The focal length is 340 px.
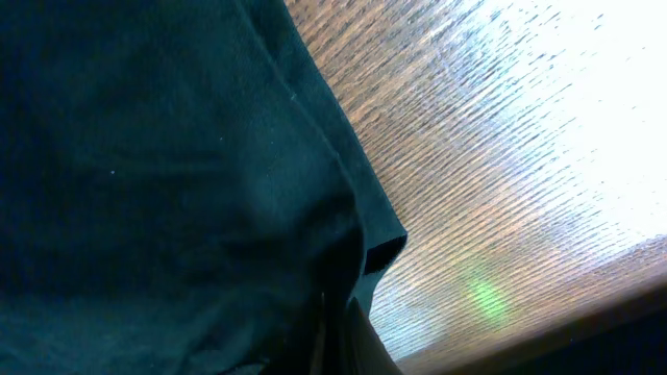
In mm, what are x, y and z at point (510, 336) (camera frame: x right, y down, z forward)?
(74, 62, 138)

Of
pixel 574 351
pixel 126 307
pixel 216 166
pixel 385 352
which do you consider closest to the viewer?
pixel 385 352

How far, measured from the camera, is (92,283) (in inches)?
4.33

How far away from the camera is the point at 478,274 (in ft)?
0.38

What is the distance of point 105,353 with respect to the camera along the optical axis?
0.13 metres

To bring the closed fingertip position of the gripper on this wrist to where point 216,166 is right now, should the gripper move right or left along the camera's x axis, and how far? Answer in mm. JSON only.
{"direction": "left", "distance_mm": 29}

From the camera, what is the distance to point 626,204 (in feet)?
0.32

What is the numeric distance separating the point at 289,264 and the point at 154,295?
49 millimetres

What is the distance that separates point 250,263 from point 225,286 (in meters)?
0.01

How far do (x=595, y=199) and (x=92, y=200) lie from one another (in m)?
0.14

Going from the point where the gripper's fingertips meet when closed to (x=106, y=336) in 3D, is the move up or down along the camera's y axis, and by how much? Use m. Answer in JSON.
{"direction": "down", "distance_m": 0.022}

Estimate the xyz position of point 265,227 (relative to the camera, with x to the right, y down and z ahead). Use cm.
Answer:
(-1.9, 1.2, 9.7)

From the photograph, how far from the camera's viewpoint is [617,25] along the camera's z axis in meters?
0.07

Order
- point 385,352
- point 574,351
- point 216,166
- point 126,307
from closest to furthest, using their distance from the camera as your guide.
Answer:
1. point 385,352
2. point 216,166
3. point 126,307
4. point 574,351

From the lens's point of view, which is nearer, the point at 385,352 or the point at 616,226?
the point at 385,352

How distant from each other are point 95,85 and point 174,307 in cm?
7.9

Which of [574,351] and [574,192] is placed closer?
[574,192]

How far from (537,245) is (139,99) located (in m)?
0.12

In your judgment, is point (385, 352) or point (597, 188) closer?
point (385, 352)

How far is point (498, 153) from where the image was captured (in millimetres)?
87

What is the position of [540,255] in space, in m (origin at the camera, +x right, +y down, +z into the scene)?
(0.068, 0.023, 0.109)

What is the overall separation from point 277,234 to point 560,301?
0.355 ft

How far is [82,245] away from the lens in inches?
3.96

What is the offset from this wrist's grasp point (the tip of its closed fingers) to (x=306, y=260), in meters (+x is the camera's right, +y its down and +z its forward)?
(-0.007, -0.012, 0.008)

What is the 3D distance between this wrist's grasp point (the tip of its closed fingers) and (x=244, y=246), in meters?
0.03

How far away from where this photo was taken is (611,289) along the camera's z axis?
12.0cm

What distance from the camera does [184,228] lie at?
0.320 feet
